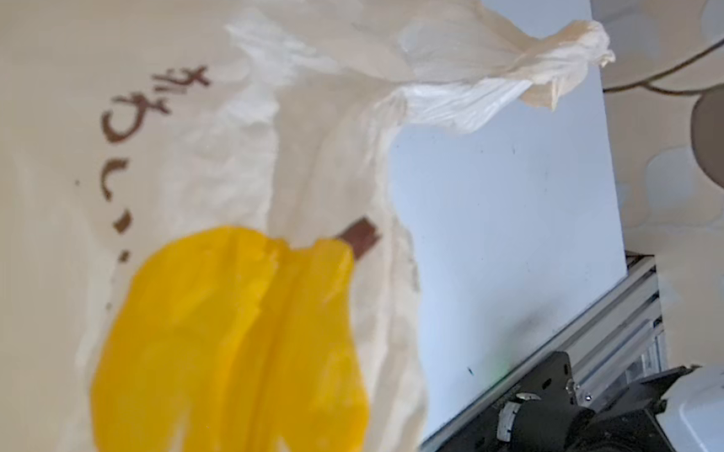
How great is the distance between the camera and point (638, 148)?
749 mm

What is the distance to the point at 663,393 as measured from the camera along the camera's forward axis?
17.18 inches

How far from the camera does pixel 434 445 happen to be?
479 mm

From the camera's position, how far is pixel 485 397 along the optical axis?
1.746ft

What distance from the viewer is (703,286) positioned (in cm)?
74.5

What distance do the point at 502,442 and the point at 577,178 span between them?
0.273m

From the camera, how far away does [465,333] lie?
52.0 centimetres

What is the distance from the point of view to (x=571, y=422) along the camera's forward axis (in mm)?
483

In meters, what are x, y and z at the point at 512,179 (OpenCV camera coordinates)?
(0.129, -0.033, 0.580)

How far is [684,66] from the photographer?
0.707 meters

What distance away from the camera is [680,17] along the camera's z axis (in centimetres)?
70.0

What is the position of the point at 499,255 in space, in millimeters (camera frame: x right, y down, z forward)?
(117, 30, 560)

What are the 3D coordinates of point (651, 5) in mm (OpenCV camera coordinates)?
(278, -199, 712)
